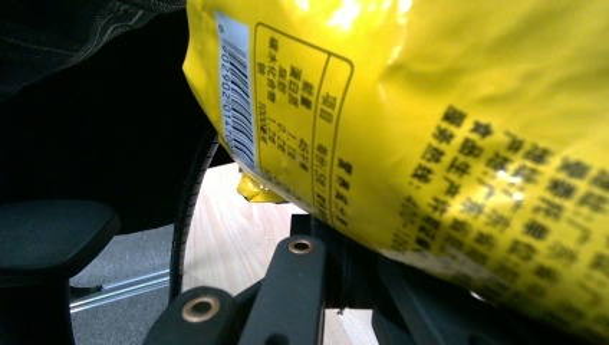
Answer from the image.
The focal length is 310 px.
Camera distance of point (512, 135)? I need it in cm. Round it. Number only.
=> 4
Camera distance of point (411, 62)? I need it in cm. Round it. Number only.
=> 5
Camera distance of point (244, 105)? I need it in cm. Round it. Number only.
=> 7
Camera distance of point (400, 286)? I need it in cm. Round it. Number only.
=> 7
